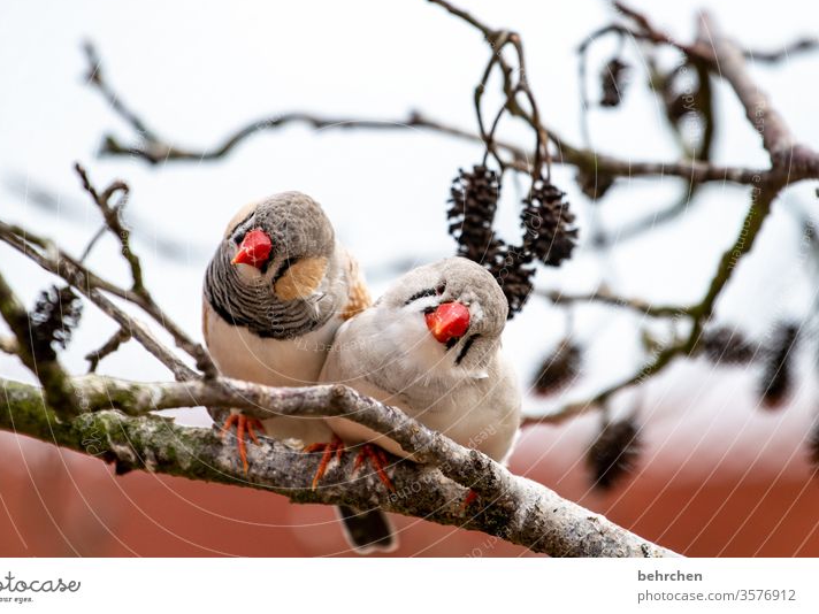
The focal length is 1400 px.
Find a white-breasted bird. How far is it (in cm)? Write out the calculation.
Position in the image: (429, 368)
Opposite edges: (369, 550), (466, 260)
Apparent size = √((466 − 369)² + (550 − 260)²) = 306 px
True size ≈ 9.0 cm
Depth = focal length × true size ÷ apparent size = 1400 × 9.0 ÷ 306 = 41.2 cm
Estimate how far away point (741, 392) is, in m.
0.459
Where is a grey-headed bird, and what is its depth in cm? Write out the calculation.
Position in the image: (278, 304)
Opposite edges: (246, 467), (290, 191)
Apparent size = √((290 − 246)² + (467 − 191)²) = 279 px
True size ≈ 8.3 cm
Depth = focal length × true size ÷ apparent size = 1400 × 8.3 ÷ 279 = 41.6 cm
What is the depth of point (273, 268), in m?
0.403
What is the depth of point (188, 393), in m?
0.351
